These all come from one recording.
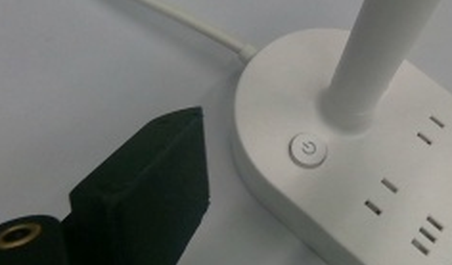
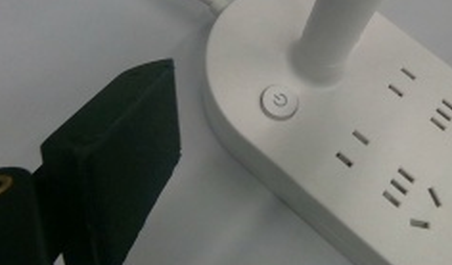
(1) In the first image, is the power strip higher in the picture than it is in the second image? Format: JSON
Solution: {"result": "no"}
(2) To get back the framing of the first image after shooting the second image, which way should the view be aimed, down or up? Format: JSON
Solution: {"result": "up"}
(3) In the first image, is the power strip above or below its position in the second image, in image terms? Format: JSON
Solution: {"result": "below"}
